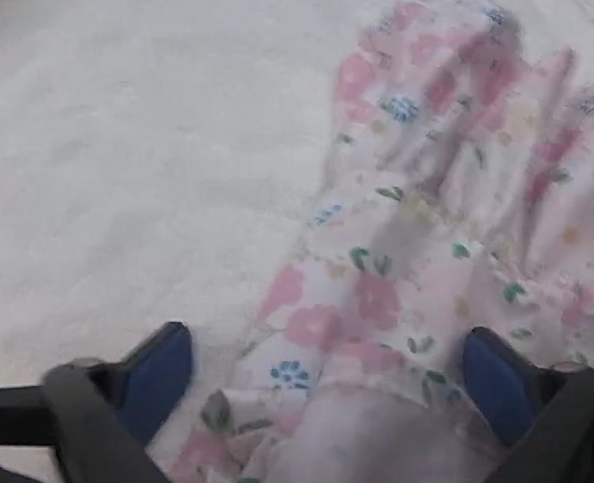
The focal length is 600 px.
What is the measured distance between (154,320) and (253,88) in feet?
0.396

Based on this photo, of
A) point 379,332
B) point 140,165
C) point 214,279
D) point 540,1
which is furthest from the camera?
point 540,1

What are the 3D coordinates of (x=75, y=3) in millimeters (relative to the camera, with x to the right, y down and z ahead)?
(-118, -122, 279)

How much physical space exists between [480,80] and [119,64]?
0.153 metres

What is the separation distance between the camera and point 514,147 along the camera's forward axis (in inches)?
8.01

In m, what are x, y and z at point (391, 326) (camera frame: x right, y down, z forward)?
(0.024, 0.022, 0.151)

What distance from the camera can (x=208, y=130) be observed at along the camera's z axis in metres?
0.222

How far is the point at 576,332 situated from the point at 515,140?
0.258ft

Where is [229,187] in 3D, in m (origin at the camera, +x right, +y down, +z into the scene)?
(-0.023, -0.018, 0.203)

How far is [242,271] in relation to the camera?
180mm

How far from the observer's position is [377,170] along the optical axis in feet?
0.613

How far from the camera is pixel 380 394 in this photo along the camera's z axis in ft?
0.434

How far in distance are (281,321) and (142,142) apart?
0.331 ft

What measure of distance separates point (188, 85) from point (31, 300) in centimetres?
11.9

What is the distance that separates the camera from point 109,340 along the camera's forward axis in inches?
6.16

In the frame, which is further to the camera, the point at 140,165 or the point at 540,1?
the point at 540,1

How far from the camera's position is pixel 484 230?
0.596 feet

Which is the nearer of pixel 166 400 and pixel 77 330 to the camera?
pixel 166 400

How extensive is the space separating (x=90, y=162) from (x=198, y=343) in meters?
0.083

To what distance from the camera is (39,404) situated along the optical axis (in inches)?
3.54

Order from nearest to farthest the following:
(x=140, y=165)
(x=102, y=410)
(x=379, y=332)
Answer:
1. (x=102, y=410)
2. (x=379, y=332)
3. (x=140, y=165)

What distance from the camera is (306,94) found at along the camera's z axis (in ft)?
0.810

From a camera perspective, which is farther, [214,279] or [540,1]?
[540,1]
